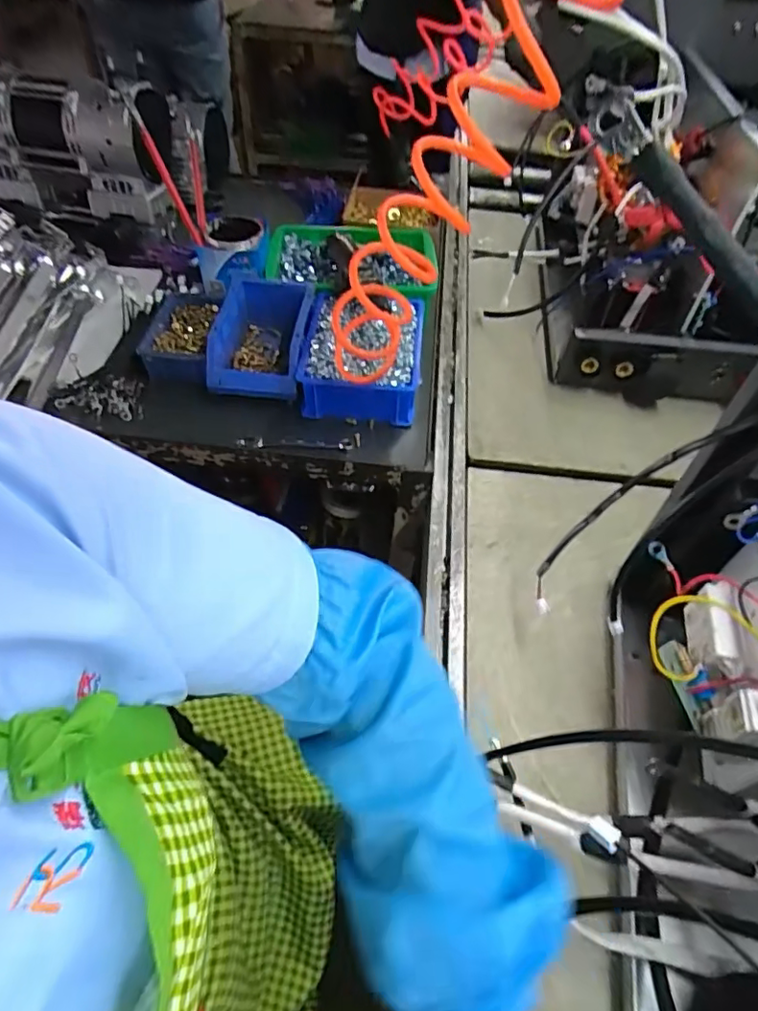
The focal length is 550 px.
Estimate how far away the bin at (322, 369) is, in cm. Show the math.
Edge pixels: (330, 297), (330, 419)
Physical span: about 16.0 cm
Span in pixels = 419 - 297 = 122 px
Distance from the camera = focal length * physical span / span in pixels = 550 * 16.0 / 122 = 72.1 cm
